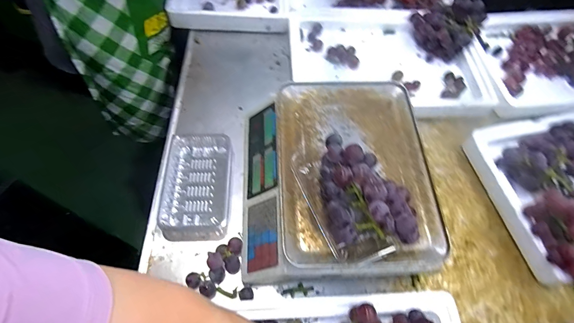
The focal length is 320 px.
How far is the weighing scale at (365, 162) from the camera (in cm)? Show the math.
Opposite edges: (245, 239), (449, 239)
True size ≈ 35.5 cm
Size in the image = 449 - 245 = 204 px
Distance = focal length × true size / size in the image = 320 × 35.5 / 204 = 55.7 cm
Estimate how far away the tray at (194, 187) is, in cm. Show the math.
Opposite edges: (196, 134), (192, 241)
True size ≈ 19.6 cm
Size in the image = √((196 - 192)² + (241 - 134)²) = 107 px
Distance = focal length × true size / size in the image = 320 × 19.6 / 107 = 58.6 cm
